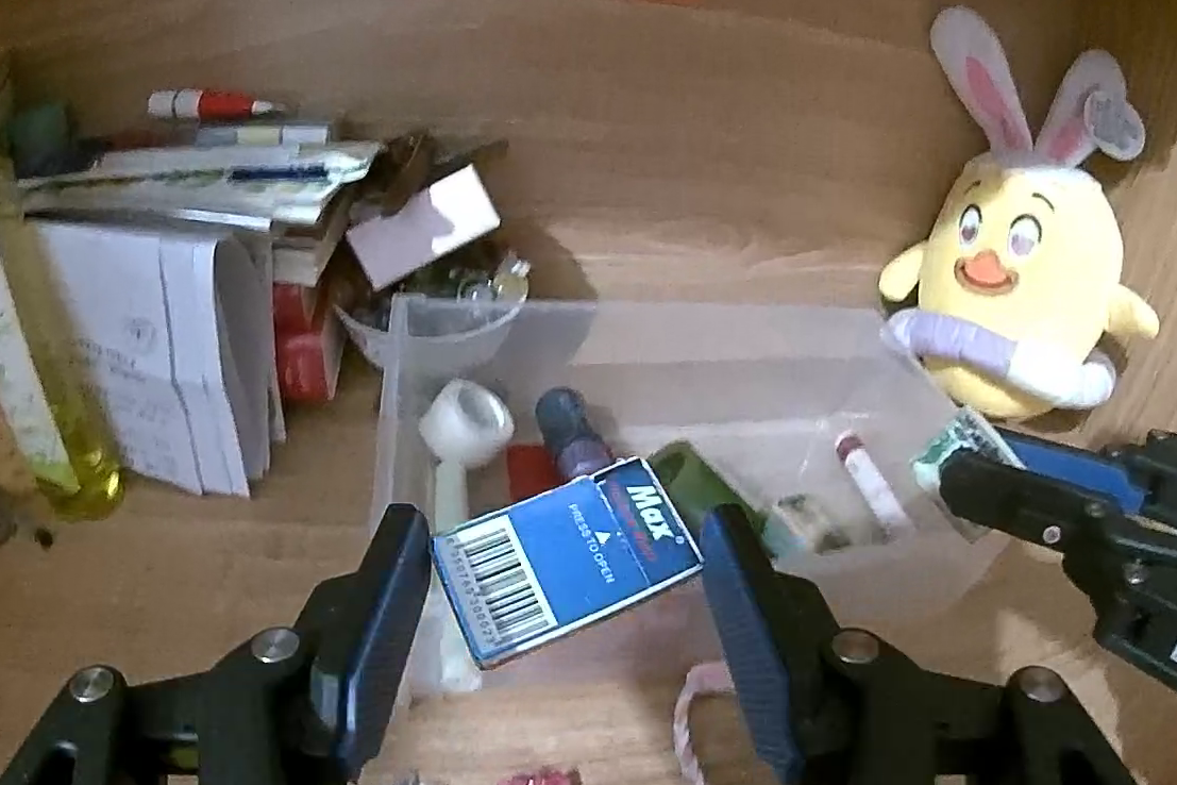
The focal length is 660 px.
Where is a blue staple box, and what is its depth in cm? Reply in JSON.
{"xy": [589, 563], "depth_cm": 11.7}
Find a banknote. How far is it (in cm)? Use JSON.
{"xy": [951, 443], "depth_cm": 16.7}
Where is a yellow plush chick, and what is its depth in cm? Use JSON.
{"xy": [1008, 295], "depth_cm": 33.2}
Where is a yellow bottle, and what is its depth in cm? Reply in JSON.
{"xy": [27, 349], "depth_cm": 19.7}
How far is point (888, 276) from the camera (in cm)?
45.0
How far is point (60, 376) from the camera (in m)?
0.223
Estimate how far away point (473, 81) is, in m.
0.345
